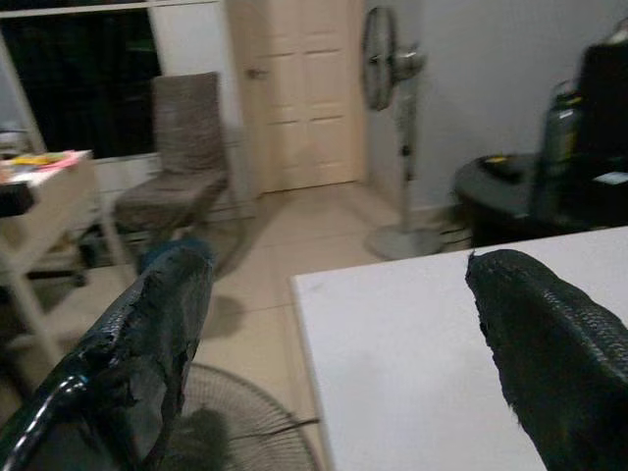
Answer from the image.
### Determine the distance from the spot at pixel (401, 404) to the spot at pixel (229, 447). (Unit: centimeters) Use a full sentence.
The direct distance between the spot at pixel (401, 404) and the spot at pixel (229, 447) works out to 40.9 centimeters.

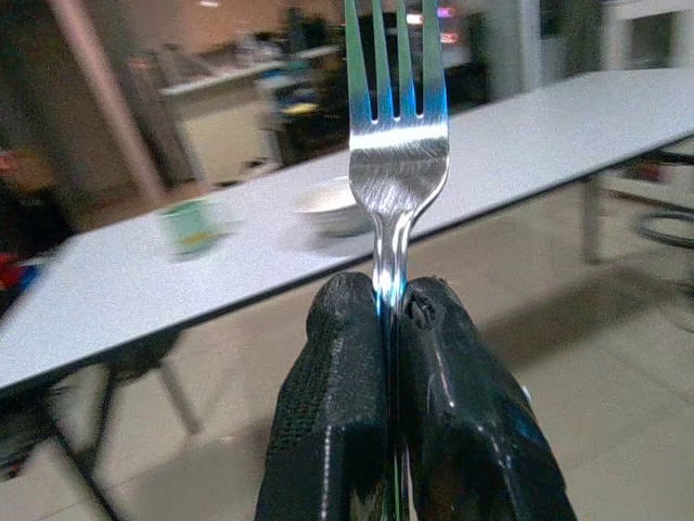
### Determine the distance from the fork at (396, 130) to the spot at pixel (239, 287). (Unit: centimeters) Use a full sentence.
The direct distance between the fork at (396, 130) and the spot at pixel (239, 287) works out to 52.0 centimeters.

